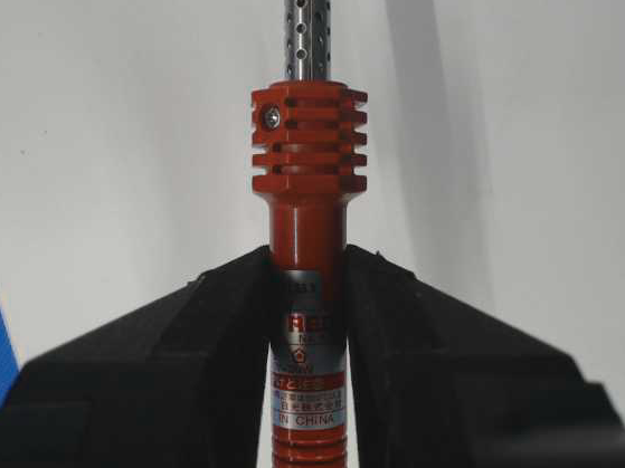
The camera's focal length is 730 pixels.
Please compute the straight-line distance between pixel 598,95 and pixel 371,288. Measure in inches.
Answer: 5.1 inches.
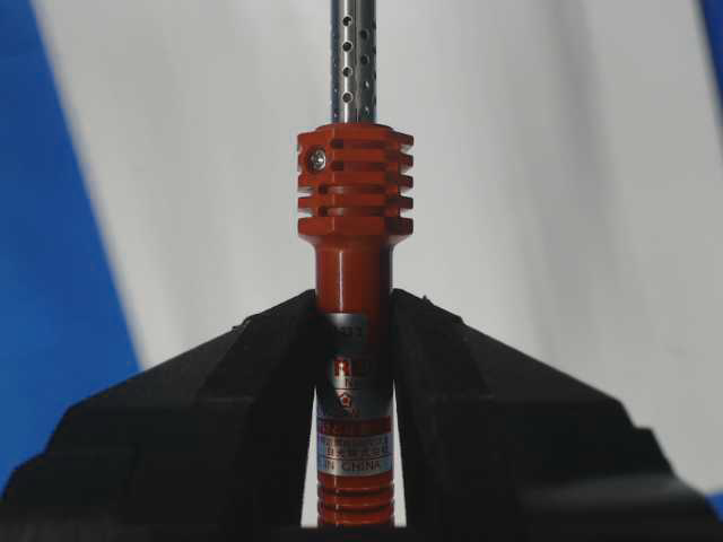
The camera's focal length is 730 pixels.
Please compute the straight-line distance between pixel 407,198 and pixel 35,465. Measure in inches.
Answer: 3.9 inches.
